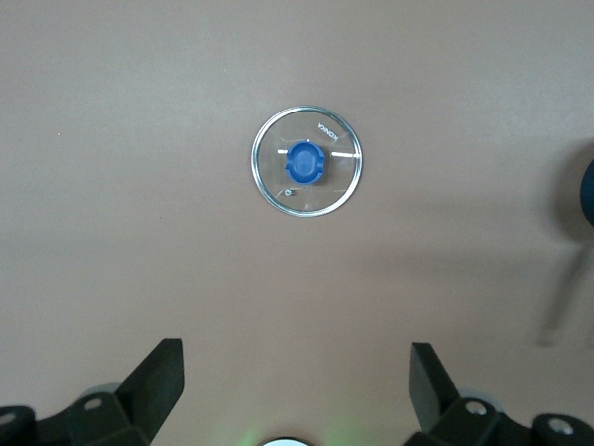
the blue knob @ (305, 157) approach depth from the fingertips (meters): 0.386
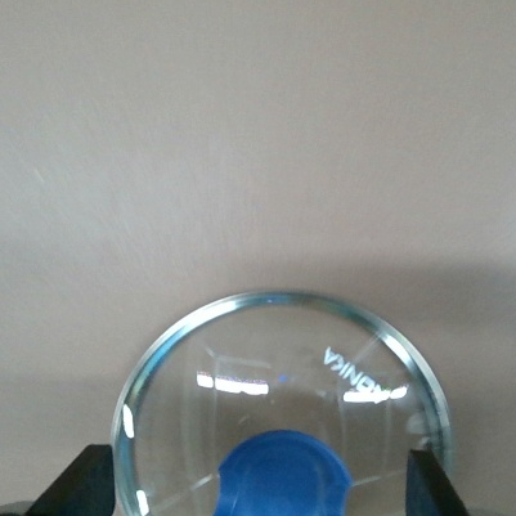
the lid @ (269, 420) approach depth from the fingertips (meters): 0.089
